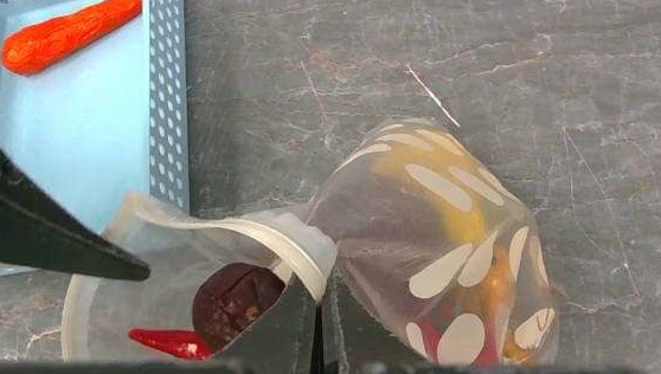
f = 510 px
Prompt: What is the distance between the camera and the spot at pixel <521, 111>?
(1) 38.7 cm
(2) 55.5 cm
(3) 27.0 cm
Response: 1

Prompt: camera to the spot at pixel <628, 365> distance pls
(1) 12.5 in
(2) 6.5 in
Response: 1

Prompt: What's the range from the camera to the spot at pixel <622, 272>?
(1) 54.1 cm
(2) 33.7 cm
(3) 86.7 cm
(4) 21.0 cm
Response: 2

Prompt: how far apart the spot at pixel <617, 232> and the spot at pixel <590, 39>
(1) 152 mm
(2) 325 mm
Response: 1

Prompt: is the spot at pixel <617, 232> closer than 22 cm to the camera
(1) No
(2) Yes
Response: 1

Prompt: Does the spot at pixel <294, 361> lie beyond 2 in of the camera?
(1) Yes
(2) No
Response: 1

